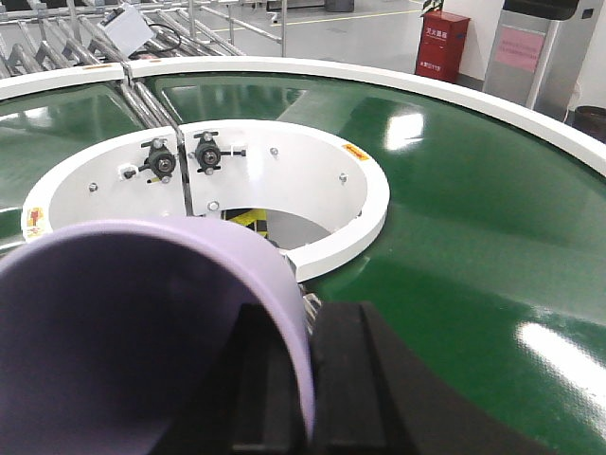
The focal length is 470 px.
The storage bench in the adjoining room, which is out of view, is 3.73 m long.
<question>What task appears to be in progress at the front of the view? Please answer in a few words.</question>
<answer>Handling a dark purple, rounded object</answer>
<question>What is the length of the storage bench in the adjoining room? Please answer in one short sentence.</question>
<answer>The storage bench is 3.73 m long.</answer>
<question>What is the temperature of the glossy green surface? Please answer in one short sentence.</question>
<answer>The temperature of the green surface cannot be determined from the photo.</answer>
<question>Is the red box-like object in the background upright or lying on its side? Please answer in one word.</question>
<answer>Upright</answer>
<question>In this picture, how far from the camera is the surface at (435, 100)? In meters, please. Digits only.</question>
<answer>1.393</answer>
